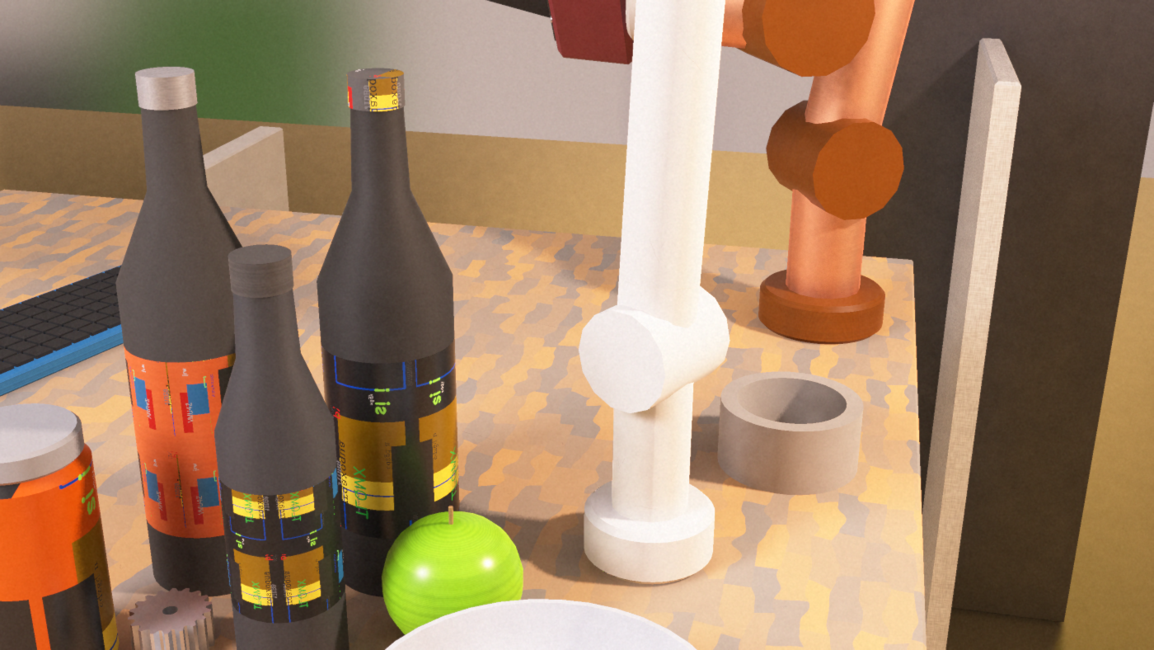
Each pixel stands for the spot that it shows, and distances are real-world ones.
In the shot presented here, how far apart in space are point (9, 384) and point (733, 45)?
0.615m

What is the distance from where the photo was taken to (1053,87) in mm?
1915

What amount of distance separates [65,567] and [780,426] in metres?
0.453

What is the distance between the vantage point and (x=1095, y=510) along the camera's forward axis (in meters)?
2.580

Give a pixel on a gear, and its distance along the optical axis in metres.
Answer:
(172,622), 0.710 metres

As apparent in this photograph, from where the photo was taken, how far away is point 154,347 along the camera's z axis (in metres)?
0.714

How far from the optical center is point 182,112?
2.274 ft

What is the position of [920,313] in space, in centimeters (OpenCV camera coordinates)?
(54.4, -1.9, 208.2)

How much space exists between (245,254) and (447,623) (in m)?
0.207

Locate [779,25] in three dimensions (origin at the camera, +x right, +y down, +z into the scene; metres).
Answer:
(0.136, -0.200, 0.880)

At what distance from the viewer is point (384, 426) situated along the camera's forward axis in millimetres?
731

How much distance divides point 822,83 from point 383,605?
58.5 centimetres

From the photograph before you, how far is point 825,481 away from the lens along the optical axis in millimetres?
891

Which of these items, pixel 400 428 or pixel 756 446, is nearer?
pixel 400 428

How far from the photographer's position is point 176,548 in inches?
29.99

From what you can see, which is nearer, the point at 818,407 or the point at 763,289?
the point at 818,407

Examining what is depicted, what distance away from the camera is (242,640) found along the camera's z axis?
2.277ft

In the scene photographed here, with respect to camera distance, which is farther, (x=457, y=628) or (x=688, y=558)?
(x=688, y=558)
